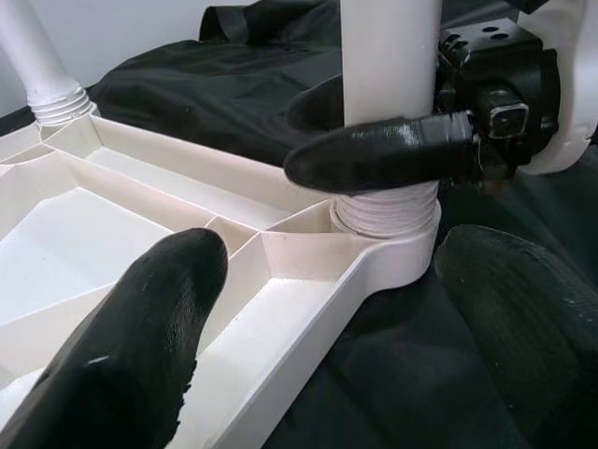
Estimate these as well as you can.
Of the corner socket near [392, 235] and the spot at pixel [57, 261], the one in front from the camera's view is the corner socket near [392, 235].
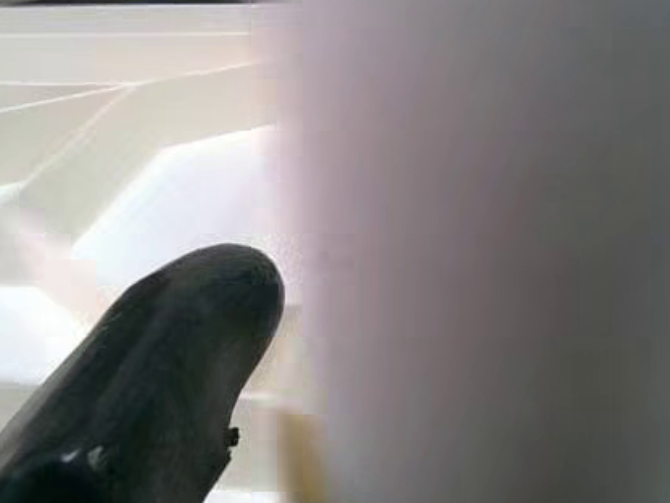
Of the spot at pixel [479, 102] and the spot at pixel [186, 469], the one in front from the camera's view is the spot at pixel [479, 102].
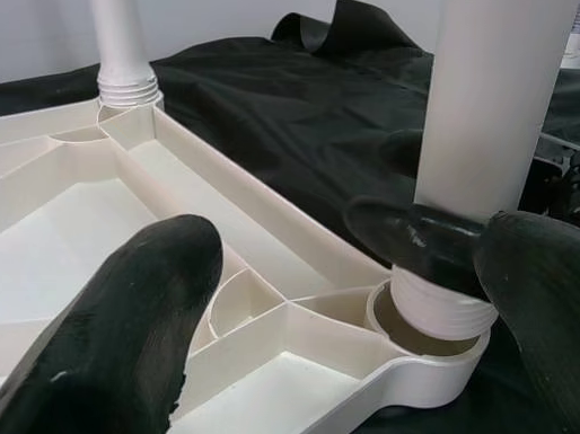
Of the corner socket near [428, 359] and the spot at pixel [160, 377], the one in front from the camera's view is the spot at pixel [160, 377].
